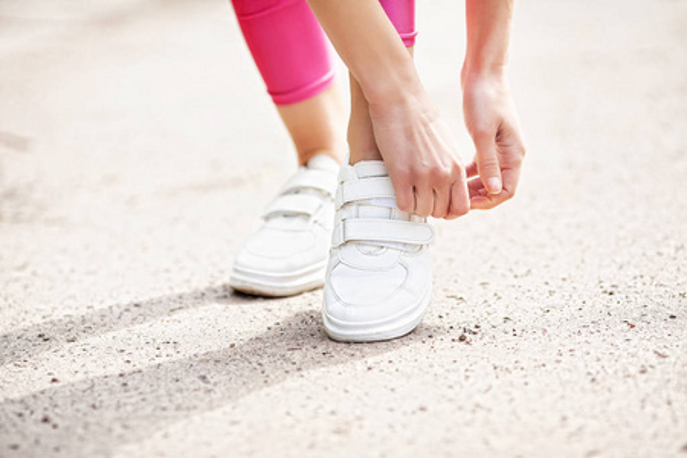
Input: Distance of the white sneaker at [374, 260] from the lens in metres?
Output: Somewhere near 1.078 m.
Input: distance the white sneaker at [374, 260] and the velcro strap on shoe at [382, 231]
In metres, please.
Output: Close to 0.029 m.
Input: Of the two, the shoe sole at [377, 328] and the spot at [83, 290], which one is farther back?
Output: The farther one is the spot at [83, 290].
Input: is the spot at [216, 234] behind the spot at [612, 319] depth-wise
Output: yep
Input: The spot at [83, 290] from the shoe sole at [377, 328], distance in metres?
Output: approx 0.394 m
